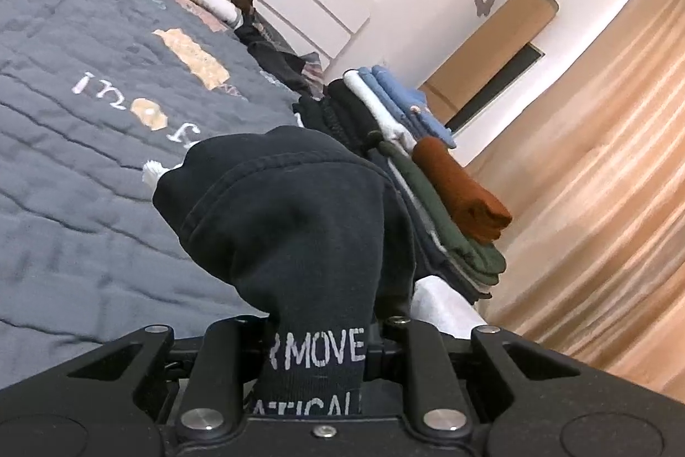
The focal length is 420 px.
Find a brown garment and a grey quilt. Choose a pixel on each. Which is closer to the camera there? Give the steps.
Brown garment: at (477, 212), depth ≈ 74.4 cm
Grey quilt: at (22, 103), depth ≈ 32.0 cm
Depths: 32.0 < 74.4
Answer: grey quilt
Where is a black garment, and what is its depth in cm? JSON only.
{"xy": [290, 217], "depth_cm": 9.4}
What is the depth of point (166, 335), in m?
0.09
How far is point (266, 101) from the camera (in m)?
1.02
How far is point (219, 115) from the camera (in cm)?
69.9
